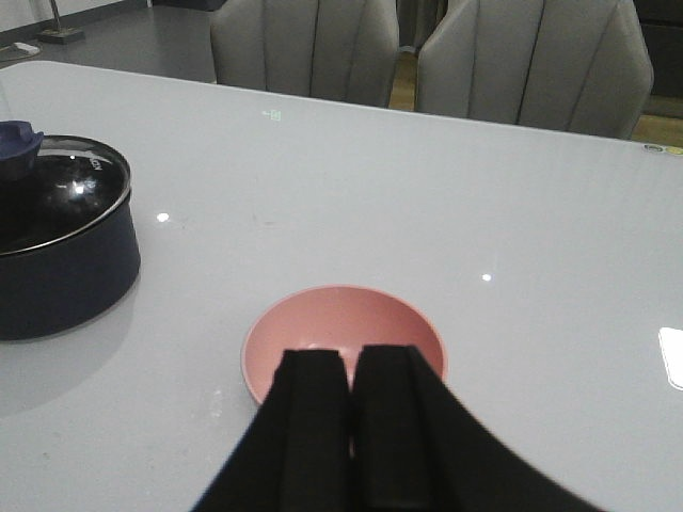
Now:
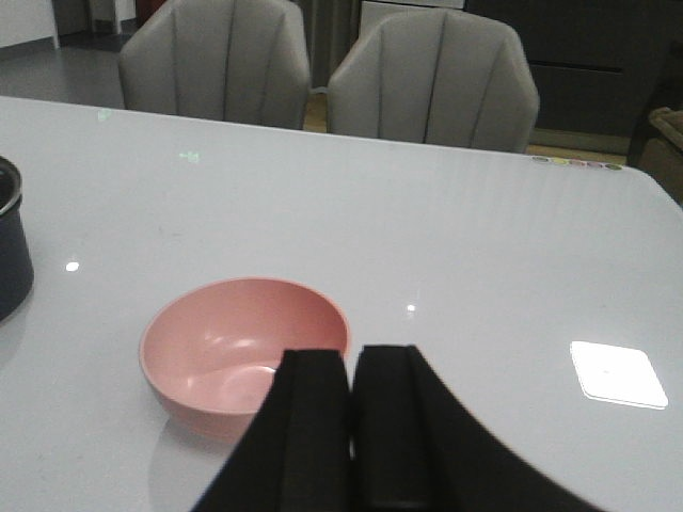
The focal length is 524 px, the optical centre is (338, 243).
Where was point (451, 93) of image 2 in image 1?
[552, 65]
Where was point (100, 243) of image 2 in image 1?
[198, 229]
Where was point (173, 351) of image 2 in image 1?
[270, 353]
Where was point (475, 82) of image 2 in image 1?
[580, 53]
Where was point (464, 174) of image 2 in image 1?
[565, 163]
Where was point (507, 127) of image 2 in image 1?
[613, 104]
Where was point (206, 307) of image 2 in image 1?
[301, 311]
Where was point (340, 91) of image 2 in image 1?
[431, 62]
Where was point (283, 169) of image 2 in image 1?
[371, 152]
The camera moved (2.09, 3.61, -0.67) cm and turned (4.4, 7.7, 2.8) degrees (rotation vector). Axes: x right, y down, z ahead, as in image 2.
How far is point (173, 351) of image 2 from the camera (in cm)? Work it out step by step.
Same point in image 1: (270, 353)
Lens distortion: small
Without the rotation = (270, 353) rotated by (-4.4, -7.7, -2.8) degrees = (201, 405)
Shift in y = 405 − 351 = 54 px
Pixels from centre = 405 − 243 = 162 px
Depth = (focal length × move down − pixels from centre × move ahead) / shift = (524 × 3.61 − 162 × (-0.67)) / 54 = (1891.64 − (-108.54)) / 54 = 2000.18 / 54 = 37.0 cm
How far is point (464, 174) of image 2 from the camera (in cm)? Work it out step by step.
Same point in image 1: (565, 163)
Lens distortion: small
Without the rotation = (565, 163) rotated by (-4.4, -7.7, -2.8) degrees = (481, 198)
Shift in y = 198 − 174 = 24 px
Pixels from centre = 198 − 243 = -45 px
Depth = (focal length × move down − pixels from centre × move ahead) / shift = (524 × 3.61 − (-45) × (-0.67)) / 24 = (1891.64 − 30.15) / 24 = 1861.49 / 24 = 77.6 cm
